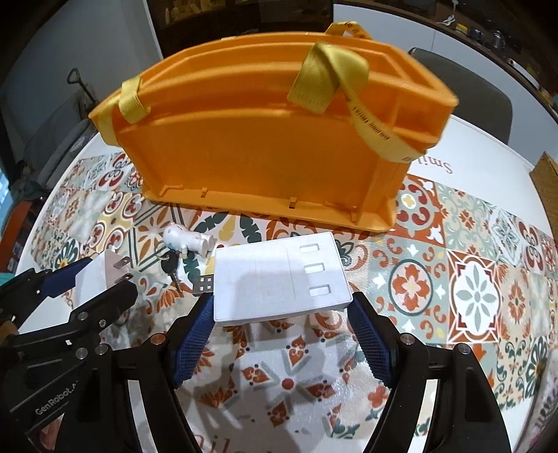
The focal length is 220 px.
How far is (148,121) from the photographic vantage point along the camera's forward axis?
12.1 centimetres

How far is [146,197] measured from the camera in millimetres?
224

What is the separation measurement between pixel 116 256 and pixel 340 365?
0.614 feet

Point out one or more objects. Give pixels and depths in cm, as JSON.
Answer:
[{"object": "white hub", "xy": [279, 279], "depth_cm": 11.5}]

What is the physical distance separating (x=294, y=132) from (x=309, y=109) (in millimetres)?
28

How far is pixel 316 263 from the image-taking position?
4.65 inches

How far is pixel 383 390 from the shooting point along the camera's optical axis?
0.424ft

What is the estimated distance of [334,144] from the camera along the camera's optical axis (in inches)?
4.89

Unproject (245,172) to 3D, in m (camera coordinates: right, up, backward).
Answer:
(-0.031, 0.058, -0.176)

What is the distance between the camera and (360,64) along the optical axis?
0.221 ft

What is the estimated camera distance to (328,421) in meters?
0.122

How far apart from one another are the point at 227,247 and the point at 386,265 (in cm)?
13.9

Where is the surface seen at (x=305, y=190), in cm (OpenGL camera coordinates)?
(2.0, 4.3, -18.2)

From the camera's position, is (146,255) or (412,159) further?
(146,255)

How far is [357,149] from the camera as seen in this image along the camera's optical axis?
122 mm

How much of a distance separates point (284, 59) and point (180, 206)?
22.3 centimetres

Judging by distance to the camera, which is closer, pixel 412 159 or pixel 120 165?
pixel 412 159

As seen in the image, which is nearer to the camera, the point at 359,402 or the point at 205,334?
the point at 205,334
